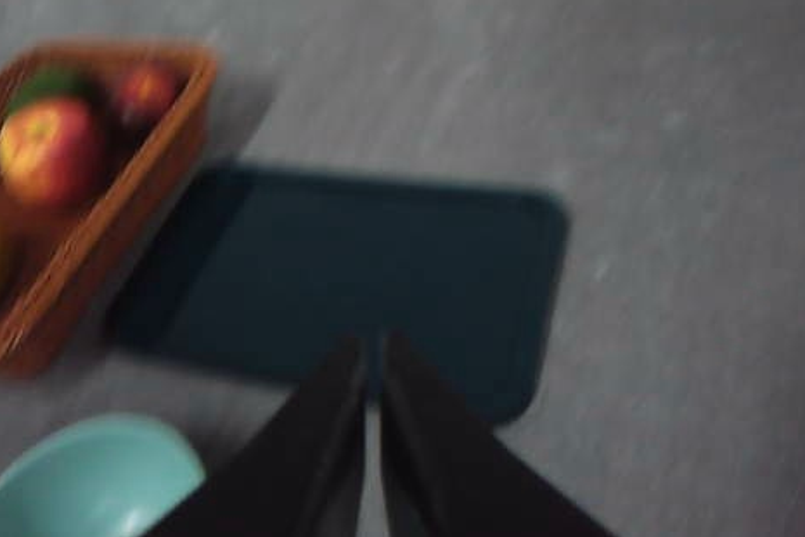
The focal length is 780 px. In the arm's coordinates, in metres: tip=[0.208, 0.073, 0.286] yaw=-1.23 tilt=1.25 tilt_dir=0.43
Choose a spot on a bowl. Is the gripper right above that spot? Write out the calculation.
Bowl: pixel (90, 487)
Where the gripper would land: below the picture
Offset right in the picture ≈ -0.200 m
Offset up in the picture ≈ 0.120 m
Picture right, in the arm's axes = (cos(yaw), sin(yaw)) = (cos(-1.23), sin(-1.23)) = (0.334, -0.942)
Picture up, in the arm's axes = (-sin(yaw), cos(yaw)) = (0.942, 0.334)
Move = offset right × picture right + offset up × picture up = -0.200 × (0.334, -0.942) + 0.120 × (0.942, 0.334) = (0.046, 0.228) m
Target = tip + move = (0.208, 0.073) + (0.046, 0.228) = (0.254, 0.301) m
Length of the move = √(0.046² + 0.228²) = 0.233 m
Lined up (within 0.02 m)? 0.233 ≥ 0.02, so no
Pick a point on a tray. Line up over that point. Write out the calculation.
Tray: pixel (71, 248)
Where the gripper would land: below the picture
Offset right in the picture ≈ -0.229 m
Offset up in the picture ≈ 0.249 m
Picture right, in the arm's axes = (cos(yaw), sin(yaw)) = (cos(-1.23), sin(-1.23)) = (0.334, -0.942)
Picture up, in the arm's axes = (-sin(yaw), cos(yaw)) = (0.942, 0.334)
Move = offset right × picture right + offset up × picture up = -0.229 × (0.334, -0.942) + 0.249 × (0.942, 0.334) = (0.158, 0.299) m
Target = tip + move = (0.208, 0.073) + (0.158, 0.299) = (0.366, 0.372) m
Length of the move = √(0.158² + 0.299²) = 0.338 m
Lined up before the move (within 0.02 m)? 0.338 ≥ 0.02, so no
